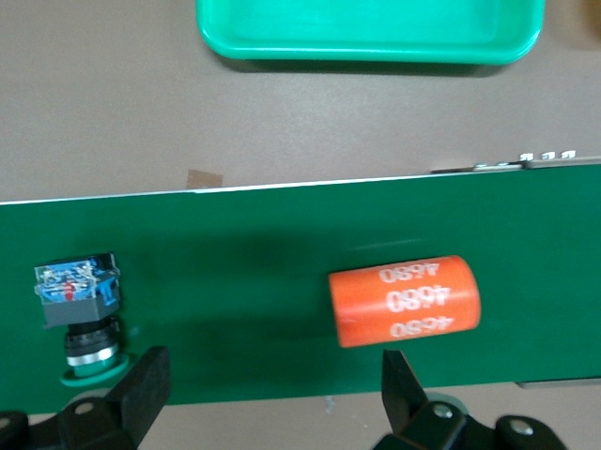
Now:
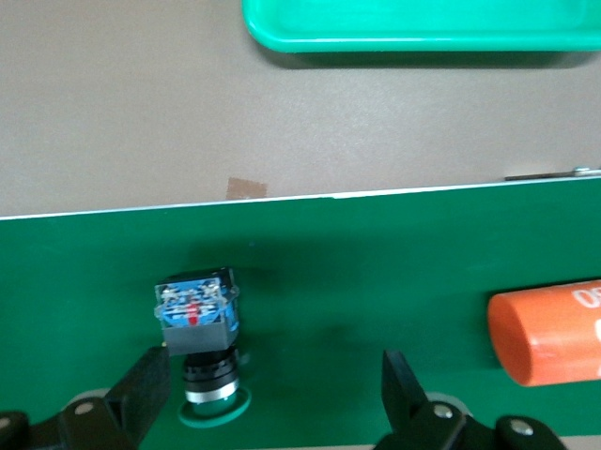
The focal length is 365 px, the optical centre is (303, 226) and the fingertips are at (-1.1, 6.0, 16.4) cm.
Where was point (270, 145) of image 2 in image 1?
[226, 141]
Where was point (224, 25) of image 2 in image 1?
[182, 32]
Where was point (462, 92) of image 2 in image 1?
[394, 96]
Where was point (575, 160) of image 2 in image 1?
[489, 156]
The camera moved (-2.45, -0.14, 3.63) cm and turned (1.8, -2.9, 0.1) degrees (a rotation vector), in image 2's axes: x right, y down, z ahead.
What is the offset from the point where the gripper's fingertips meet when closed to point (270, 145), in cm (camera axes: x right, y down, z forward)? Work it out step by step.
Match in image 1: (226, 141)
Lens distortion: small
Without the rotation = (226, 141) rotated by (-1.8, 2.9, -0.1) degrees = (245, 154)
Parallax in x = 245 - 270 = -25 px
Pixels from centre = 245 - 303 = -58 px
Depth = (focal length * move right - pixels from centre * move ahead) / parallax = (365 * (-2.45) - (-58) * 3.63) / (-25) = (-894.25 - (-210.54)) / (-25) = -683.71 / (-25) = 27.3 cm
Right of the camera = (x - centre x) * depth / focal length = (270 - 303) * 27.3 / 365 = -2.5 cm
Down from the camera = (y - centre y) * depth / focal length = (145 - 226) * 27.3 / 365 = -6.1 cm
Offset = (right, down, depth) - fingertips = (-2.5, -6.1, 27.3) - (-1.1, 6.0, 16.4) = (-1.4, -12.1, 10.9) cm
Between the fingers? no
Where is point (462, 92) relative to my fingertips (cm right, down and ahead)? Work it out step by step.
Match in image 1: (394, 96)
Lens distortion: small
Without the rotation = (394, 96) rotated by (-1.8, 2.9, -0.1) degrees = (413, 107)
Parallax in x = 413 - 462 = -49 px
Pixels from centre = 413 - 303 = 110 px
Depth = (focal length * move right - pixels from centre * move ahead) / parallax = (365 * (-2.45) - 110 * 3.63) / (-49) = (-894.25 - 399.3) / (-49) = -1293.55 / (-49) = 26.4 cm
Right of the camera: about 11.6 cm
Down from the camera: about -9.8 cm
Offset = (right, down, depth) - fingertips = (11.6, -9.8, 26.4) - (-1.1, 6.0, 16.4) = (12.7, -15.8, 10.0) cm
Between the fingers? no
